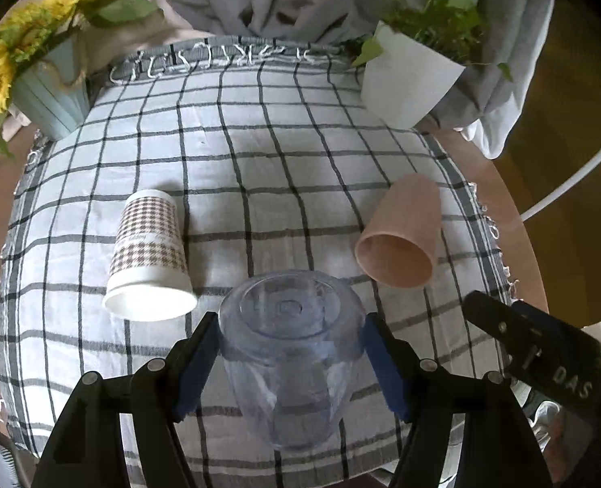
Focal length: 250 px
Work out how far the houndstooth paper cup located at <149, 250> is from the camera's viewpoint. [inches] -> Somewhere near 5.7 in.
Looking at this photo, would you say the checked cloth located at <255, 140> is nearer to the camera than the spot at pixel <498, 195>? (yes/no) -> Yes.
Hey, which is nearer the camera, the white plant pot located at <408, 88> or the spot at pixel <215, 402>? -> The spot at pixel <215, 402> is nearer.
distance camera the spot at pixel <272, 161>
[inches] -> Roughly 10.6 in.
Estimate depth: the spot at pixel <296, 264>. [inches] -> That's 8.9 in.
